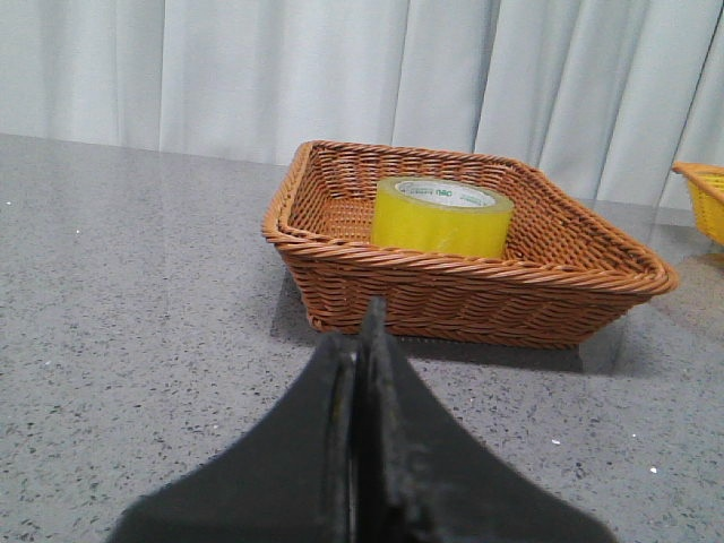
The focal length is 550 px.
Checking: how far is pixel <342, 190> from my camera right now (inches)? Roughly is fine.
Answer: 24in
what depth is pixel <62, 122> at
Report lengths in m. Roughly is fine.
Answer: 0.75m
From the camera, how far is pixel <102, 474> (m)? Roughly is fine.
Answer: 0.22m
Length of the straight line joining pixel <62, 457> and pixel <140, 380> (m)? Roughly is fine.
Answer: 0.06m
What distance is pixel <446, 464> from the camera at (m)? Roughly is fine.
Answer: 0.07m
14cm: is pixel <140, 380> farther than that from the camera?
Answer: yes
